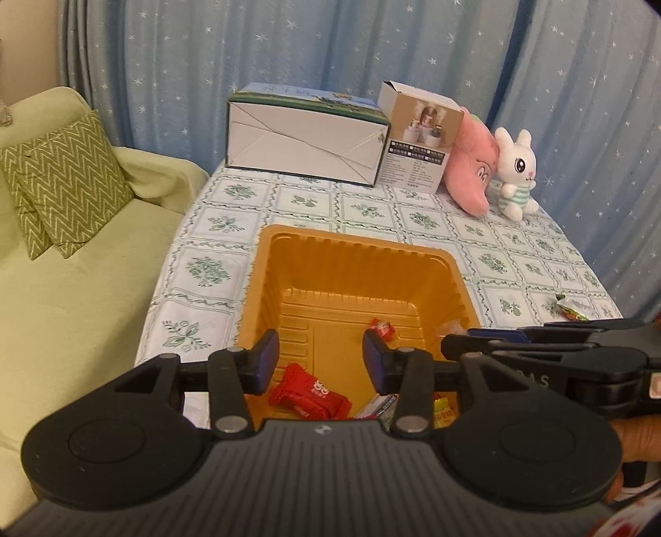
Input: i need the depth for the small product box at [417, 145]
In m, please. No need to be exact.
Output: I'd say 0.51 m.
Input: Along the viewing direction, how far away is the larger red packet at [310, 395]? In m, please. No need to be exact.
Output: Roughly 0.23 m.
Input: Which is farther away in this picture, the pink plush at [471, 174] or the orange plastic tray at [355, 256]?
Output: The pink plush, I'd say.
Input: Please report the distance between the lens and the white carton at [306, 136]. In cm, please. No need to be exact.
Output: I'd estimate 49 cm.
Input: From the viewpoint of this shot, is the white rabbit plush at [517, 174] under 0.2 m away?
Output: No
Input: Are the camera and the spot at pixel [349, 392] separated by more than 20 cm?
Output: Yes
